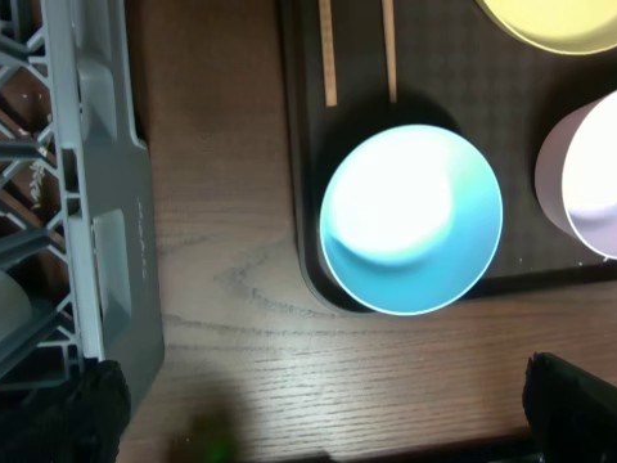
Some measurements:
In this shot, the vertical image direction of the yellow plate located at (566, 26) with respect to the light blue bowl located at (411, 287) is up.
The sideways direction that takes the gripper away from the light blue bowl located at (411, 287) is left.
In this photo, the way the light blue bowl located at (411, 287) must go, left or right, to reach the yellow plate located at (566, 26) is right.
